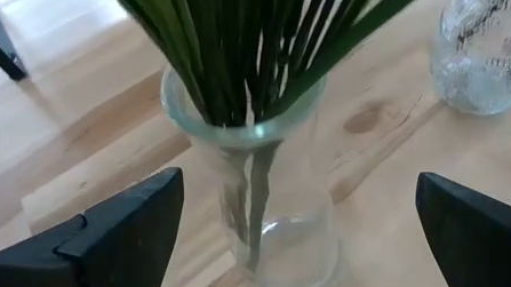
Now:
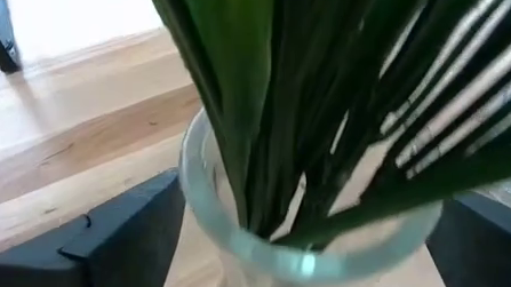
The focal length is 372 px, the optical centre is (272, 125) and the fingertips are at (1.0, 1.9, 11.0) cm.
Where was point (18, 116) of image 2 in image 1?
[35, 114]
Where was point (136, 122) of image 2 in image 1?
[137, 101]
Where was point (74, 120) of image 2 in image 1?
[84, 109]
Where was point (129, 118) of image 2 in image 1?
[130, 98]
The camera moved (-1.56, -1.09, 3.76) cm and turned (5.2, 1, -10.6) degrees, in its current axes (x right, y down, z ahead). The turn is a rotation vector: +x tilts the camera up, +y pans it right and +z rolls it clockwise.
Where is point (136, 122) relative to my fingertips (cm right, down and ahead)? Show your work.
In image 1: (137, 101)
Lens distortion: small, but the shift is too small to rely on once the turn is undone
Depth by eye ≈ 26.0 cm
Right of the camera = (x - centre x) · depth / focal length = (136 - 272) · 26.0 / 372 = -9.5 cm
Down from the camera = (y - centre y) · depth / focal length = (122 - 125) · 26.0 / 372 = -0.2 cm
Offset = (right, down, depth) - fingertips = (-9.5, -0.2, 26.0) - (1.0, 1.9, 11.0) = (-10.5, -2.1, 15.0) cm
Would the fingertips close on that exact spot? no
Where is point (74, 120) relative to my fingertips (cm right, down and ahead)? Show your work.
In image 1: (84, 109)
Lens distortion: small
With the camera's turn undone = (84, 109) rotated by (-5.2, -1, 10.6) degrees = (80, 107)
Parallax in y = 107 - 120 = -13 px
Pixels from centre = 107 - 125 = -18 px
Depth = (focal length · move down - pixels from centre · move ahead) / parallax = (372 · (-1.09) - (-18) · 3.76) / (-13) = (-405.48 - (-67.68)) / (-13) = -337.8 / (-13) = 26.0 cm
Right of the camera = (x - centre x) · depth / focal length = (74 - 272) · 26.0 / 372 = -13.8 cm
Down from the camera = (y - centre y) · depth / focal length = (120 - 125) · 26.0 / 372 = -0.3 cm
Offset = (right, down, depth) - fingertips = (-13.8, -0.3, 26.0) - (1.0, 1.9, 11.0) = (-14.8, -2.2, 15.0) cm
Would the fingertips close on that exact spot? no
